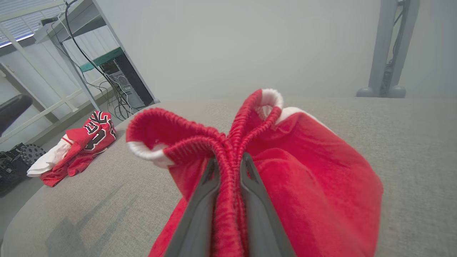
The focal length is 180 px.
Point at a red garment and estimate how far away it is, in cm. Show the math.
Pixel: (91, 137)
Edges: (43, 181), (110, 116)
Apparent size = sqrt((110 - 43)**2 + (181 - 116)**2) = 93 px
Physical size ~ 19.7 cm
Distance from the camera = focal length * physical size / apparent size = 180 * 19.7 / 93 = 38.1 cm
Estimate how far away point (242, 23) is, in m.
0.529
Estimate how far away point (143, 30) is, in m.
0.710
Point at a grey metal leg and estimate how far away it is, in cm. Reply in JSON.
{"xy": [59, 45], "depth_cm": 129.3}
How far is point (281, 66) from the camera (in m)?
0.561
